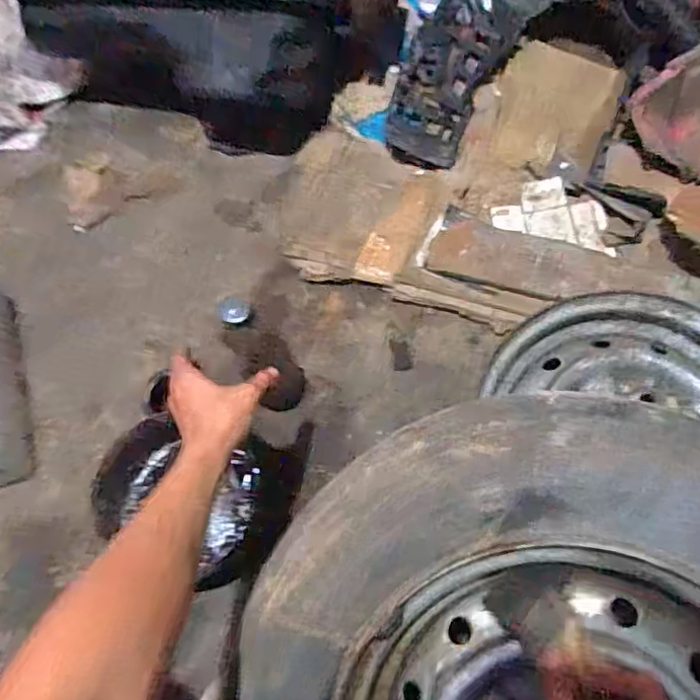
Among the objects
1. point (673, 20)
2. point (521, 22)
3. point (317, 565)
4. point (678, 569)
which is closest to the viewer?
point (678, 569)

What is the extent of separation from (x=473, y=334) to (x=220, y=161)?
49.0 centimetres

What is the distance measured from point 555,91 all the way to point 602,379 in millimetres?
522

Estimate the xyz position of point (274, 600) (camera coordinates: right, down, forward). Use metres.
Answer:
(-0.058, 0.196, 0.471)

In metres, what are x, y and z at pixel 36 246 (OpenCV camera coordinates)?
(-0.454, -0.149, 0.933)

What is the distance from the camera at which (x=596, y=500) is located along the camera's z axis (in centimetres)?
42.2

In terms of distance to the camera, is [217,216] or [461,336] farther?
[217,216]

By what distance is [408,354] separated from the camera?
0.828 metres

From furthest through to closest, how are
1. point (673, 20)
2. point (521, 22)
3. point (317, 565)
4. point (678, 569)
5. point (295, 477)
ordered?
1. point (521, 22)
2. point (673, 20)
3. point (295, 477)
4. point (317, 565)
5. point (678, 569)

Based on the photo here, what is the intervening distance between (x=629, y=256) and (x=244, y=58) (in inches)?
23.76

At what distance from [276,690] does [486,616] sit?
174mm

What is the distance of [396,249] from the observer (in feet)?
2.866

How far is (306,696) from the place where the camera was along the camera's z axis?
468mm

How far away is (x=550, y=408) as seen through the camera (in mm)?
441

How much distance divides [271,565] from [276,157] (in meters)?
0.669

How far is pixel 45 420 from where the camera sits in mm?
805

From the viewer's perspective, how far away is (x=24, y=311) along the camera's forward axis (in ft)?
2.821

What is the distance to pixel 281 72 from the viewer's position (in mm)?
878

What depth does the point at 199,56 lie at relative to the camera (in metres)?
0.892

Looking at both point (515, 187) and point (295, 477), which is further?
point (515, 187)

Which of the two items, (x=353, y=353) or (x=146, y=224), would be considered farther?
(x=146, y=224)

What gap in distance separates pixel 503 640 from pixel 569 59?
868mm

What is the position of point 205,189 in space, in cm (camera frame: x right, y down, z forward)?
(-21.9, -24.5, 96.4)
